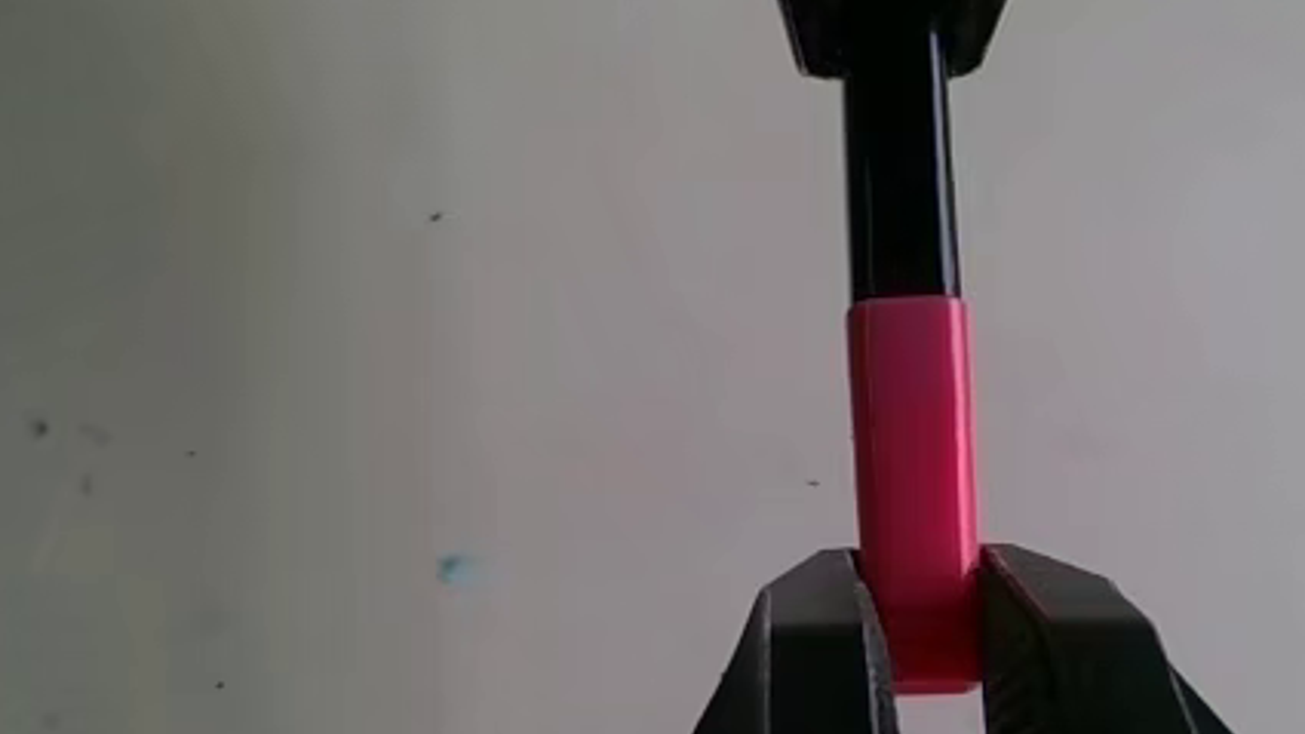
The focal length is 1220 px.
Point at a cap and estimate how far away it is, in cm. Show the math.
Position in the image: (910, 480)
Edge pixels: (906, 297), (927, 693)
Size in the image = √((927 − 906)² + (693 − 297)²) = 397 px
Real size ≈ 3.3 cm
Distance from the camera = focal length × real size ÷ size in the image = 1220 × 3.3 ÷ 397 = 10.1 cm
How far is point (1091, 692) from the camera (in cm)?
7.1
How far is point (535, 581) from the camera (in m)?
0.182
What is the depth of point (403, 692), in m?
0.173
